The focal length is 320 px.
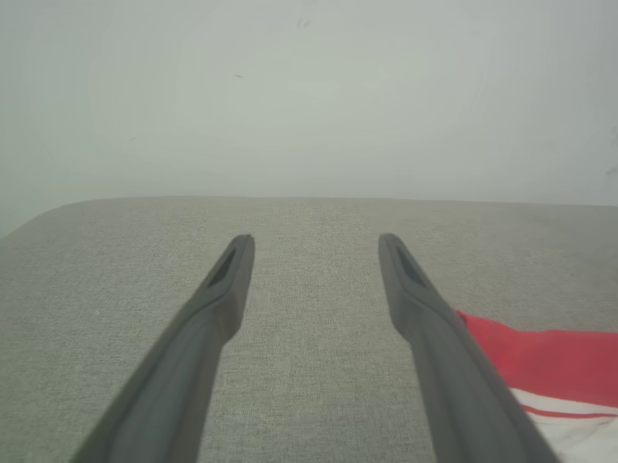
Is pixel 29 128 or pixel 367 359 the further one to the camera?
pixel 29 128

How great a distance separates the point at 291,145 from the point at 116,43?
0.346 meters

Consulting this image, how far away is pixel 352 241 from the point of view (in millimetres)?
387

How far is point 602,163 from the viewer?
0.671 meters

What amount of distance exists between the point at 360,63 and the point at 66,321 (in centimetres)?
56.3

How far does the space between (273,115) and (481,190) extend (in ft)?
1.603

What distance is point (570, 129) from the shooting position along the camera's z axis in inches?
24.84

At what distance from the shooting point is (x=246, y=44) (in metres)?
0.547

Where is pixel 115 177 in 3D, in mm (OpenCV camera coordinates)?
(-401, -112, 674)

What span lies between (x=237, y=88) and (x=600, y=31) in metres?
0.696

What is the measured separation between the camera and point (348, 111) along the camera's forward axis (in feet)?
1.989

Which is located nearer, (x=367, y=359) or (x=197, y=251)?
(x=367, y=359)

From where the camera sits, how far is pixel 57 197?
697 millimetres

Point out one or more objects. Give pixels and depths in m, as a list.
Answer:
- garment (600, 360): 0.235 m

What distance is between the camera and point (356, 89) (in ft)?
1.924

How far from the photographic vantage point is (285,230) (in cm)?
40.9

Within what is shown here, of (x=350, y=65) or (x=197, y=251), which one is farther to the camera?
(x=350, y=65)

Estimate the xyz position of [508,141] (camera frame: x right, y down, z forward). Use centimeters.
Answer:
(42.4, -19.3, 64.3)
